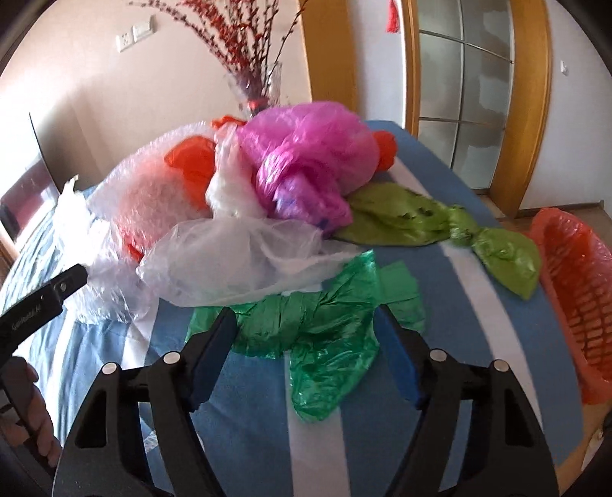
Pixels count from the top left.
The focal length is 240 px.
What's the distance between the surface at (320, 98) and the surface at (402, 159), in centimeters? 58.2 cm
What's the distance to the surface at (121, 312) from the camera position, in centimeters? 14.5 cm
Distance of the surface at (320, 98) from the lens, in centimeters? 70.2 cm
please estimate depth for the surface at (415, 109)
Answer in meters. 0.721 m
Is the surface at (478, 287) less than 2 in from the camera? No
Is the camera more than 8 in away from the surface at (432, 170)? Yes
